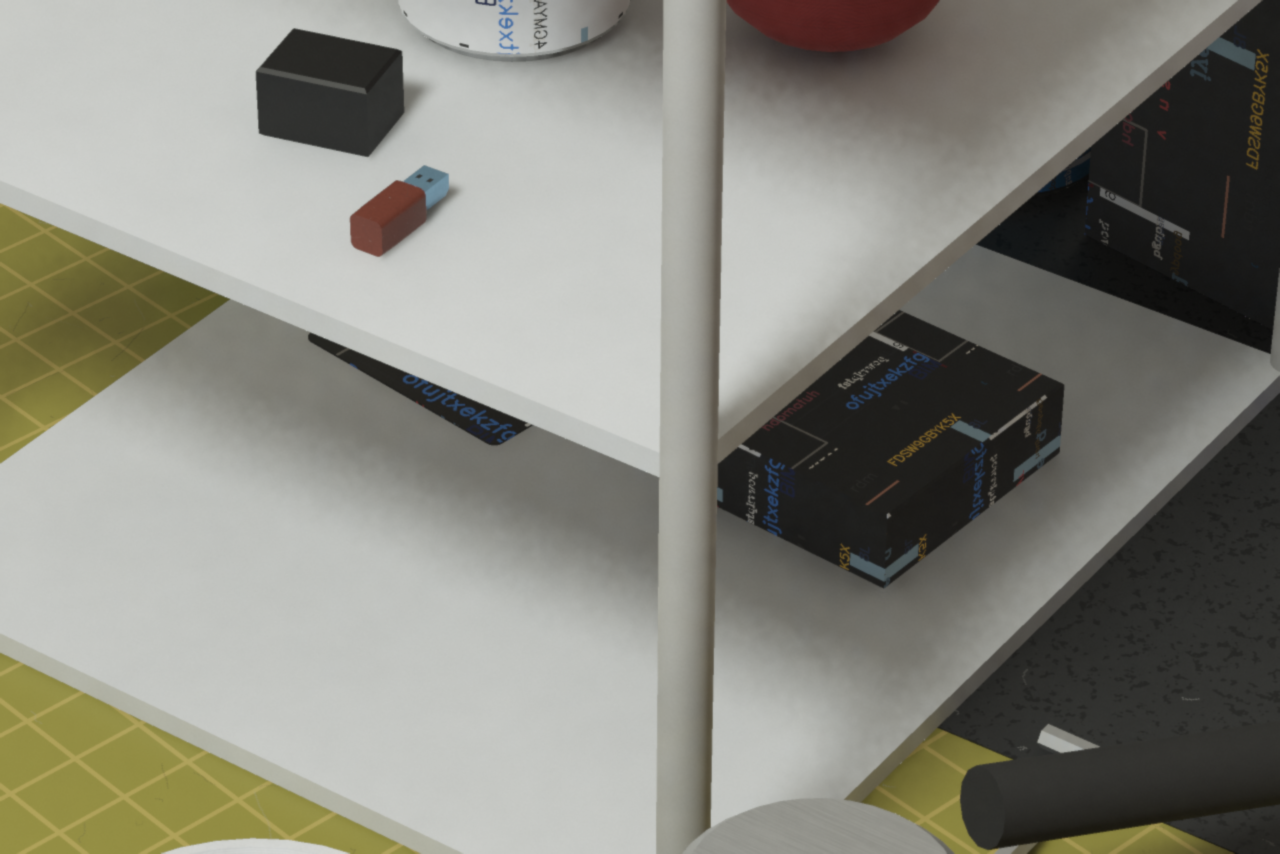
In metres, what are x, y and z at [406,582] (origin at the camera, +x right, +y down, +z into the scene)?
(-0.069, 0.046, 1.323)

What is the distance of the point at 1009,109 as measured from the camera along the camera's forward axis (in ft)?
4.047

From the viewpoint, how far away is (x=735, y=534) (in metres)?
1.343

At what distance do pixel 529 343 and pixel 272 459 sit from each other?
9.85 inches

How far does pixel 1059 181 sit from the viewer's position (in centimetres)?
150.5

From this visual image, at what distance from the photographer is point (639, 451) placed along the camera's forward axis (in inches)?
43.52

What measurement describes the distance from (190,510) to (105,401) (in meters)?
0.065

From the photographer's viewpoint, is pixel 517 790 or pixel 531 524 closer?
pixel 517 790

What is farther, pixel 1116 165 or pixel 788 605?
pixel 1116 165

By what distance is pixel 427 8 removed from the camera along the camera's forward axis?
1250 millimetres

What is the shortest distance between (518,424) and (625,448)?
28.2 centimetres

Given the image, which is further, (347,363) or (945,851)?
(347,363)

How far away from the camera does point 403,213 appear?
1.172 meters

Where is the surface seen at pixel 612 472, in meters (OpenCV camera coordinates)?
(-0.008, 0.014, 1.369)

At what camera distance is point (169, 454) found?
1.375 metres

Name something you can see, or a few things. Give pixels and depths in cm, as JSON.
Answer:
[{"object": "block", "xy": [330, 92], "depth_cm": 120.3}]

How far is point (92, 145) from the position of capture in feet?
3.989

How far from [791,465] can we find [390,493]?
12.5cm
